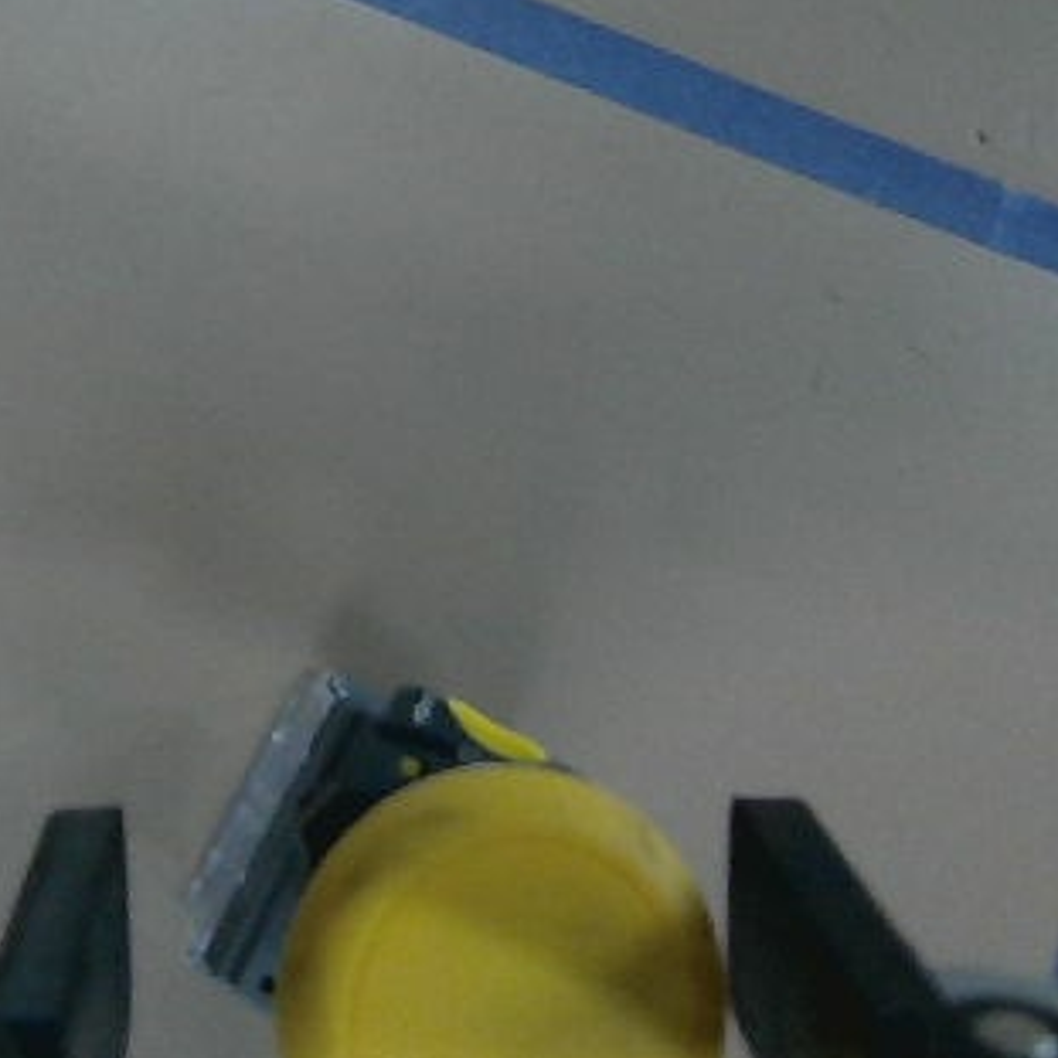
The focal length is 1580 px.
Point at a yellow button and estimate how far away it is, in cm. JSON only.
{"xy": [498, 950], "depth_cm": 14.1}
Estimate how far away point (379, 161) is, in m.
0.220
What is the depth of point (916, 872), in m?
0.219
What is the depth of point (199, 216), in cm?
21.5
